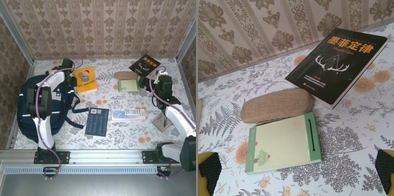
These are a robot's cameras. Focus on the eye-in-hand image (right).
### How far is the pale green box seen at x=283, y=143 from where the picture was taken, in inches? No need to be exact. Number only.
12

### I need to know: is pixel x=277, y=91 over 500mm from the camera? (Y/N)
N

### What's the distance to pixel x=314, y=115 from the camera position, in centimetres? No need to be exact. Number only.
31

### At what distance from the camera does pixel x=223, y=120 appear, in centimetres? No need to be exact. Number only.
40

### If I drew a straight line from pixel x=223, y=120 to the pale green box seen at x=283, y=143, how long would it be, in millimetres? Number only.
196

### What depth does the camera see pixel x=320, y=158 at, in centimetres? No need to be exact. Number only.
26

